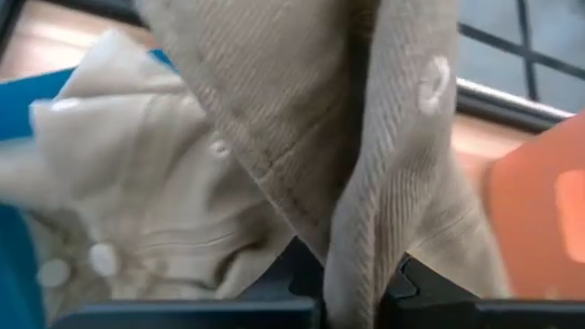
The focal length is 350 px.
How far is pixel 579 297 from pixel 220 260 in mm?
232

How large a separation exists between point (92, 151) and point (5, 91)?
6.7 cm

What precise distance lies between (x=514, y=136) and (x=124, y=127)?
14.74 inches

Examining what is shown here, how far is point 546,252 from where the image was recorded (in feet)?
0.799

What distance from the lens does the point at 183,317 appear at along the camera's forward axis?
0.034m

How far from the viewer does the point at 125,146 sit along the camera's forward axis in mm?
144

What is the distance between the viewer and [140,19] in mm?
259

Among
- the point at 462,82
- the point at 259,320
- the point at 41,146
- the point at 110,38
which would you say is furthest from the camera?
the point at 462,82

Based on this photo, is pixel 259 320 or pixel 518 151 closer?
pixel 259 320

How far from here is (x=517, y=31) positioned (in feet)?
6.164

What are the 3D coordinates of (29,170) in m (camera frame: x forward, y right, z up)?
(0.165, -0.123, -0.003)

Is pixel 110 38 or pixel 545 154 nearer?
pixel 110 38

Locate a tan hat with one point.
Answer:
[311,126]

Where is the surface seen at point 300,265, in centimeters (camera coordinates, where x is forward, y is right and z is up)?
(7.2, 0.2, -2.1)

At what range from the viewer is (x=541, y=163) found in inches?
10.24

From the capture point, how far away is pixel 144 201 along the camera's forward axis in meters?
0.156

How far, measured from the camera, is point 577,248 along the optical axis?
0.221 metres

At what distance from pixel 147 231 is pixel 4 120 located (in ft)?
0.294
